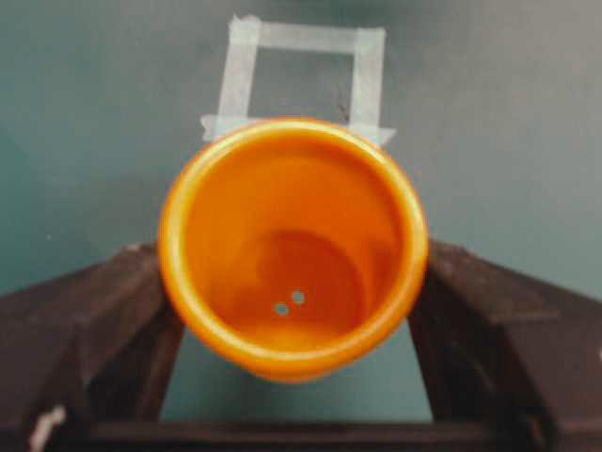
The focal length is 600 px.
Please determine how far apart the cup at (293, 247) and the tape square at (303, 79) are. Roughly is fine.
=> I'd say 9 centimeters.
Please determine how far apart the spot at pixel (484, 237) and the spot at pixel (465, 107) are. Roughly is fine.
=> I'd say 5 centimeters.
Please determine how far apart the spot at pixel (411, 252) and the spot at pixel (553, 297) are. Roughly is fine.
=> I'd say 3 centimeters.
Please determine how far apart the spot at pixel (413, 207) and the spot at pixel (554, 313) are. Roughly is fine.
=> I'd say 5 centimeters.
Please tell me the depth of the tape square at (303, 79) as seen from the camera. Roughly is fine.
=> Around 23 centimeters.
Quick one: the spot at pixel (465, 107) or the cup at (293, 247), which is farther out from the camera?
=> The spot at pixel (465, 107) is deeper.
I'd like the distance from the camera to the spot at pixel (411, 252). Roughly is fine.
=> Close to 12 centimeters.
